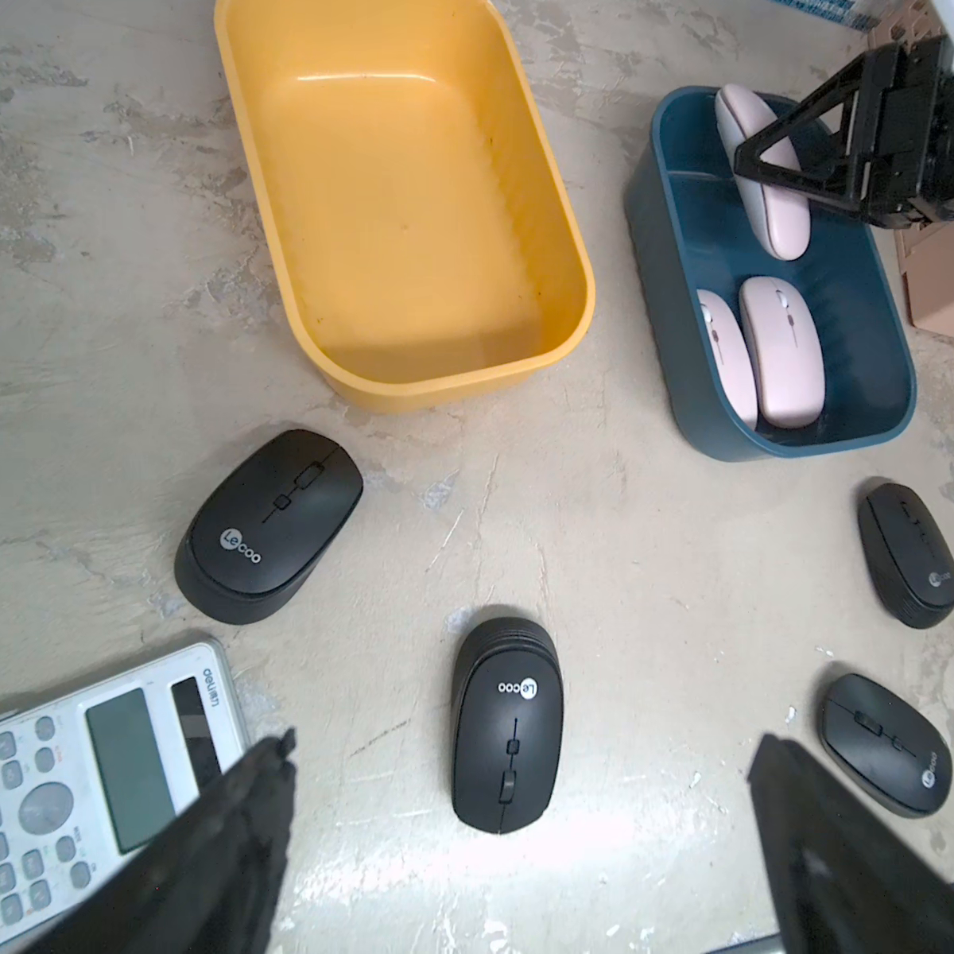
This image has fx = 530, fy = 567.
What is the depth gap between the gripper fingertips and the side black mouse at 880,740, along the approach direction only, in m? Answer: 0.165
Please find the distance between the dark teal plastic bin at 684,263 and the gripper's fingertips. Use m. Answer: 0.297
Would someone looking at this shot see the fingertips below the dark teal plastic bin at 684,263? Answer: yes
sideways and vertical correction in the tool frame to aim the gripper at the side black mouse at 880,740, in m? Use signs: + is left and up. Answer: -0.217, -0.211
